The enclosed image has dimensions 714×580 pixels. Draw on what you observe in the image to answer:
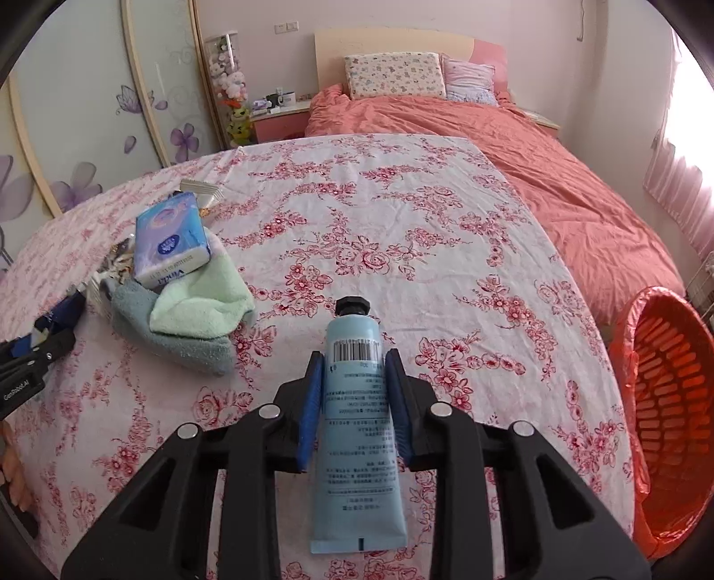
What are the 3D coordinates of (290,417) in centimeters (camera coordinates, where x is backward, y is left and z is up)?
(-7.7, 2.0, -3.9)

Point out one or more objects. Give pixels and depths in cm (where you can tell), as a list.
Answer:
- tissue pack (172, 241): 14.0 cm
- folded towels (192, 312): 12.0 cm
- pale blue tube (357, 428): 9.1 cm
- orange basket (665, 402)

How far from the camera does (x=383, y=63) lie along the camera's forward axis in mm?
1355

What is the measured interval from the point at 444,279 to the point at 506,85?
7.757ft

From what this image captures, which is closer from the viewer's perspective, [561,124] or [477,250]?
[477,250]

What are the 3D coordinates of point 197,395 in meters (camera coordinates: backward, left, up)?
(-0.118, 0.082, -0.054)

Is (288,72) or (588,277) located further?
(288,72)

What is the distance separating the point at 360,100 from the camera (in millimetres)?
1386

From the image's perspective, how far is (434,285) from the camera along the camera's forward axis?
6.21 inches

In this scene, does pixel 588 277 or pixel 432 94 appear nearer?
pixel 588 277

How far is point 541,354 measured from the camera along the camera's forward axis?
12.4cm

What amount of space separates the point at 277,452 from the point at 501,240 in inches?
7.63

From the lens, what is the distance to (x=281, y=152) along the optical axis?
0.982 ft

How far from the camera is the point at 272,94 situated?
5.241 ft

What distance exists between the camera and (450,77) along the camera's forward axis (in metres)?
1.418

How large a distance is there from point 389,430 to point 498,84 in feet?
7.906

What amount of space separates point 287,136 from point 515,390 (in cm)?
191.8

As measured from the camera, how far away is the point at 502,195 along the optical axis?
0.732 feet
